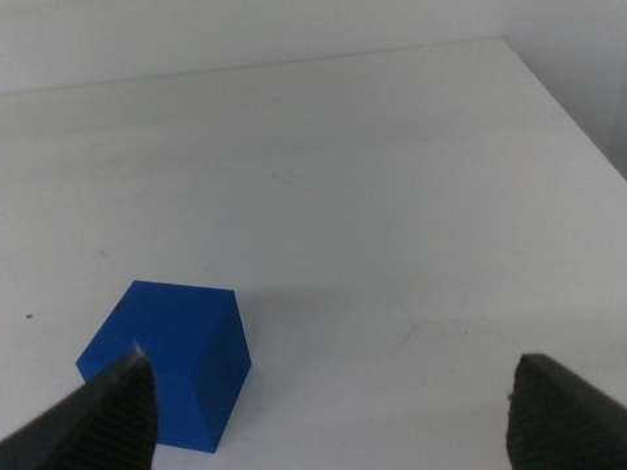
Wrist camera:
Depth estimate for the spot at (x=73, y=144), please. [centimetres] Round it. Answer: 50 centimetres.
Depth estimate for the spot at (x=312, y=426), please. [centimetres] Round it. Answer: 25 centimetres.
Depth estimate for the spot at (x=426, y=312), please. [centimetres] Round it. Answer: 30 centimetres.
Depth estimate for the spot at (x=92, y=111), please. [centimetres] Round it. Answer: 55 centimetres.
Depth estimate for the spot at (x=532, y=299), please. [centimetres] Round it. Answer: 30 centimetres.
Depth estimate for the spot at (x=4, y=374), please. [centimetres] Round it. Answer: 29 centimetres.
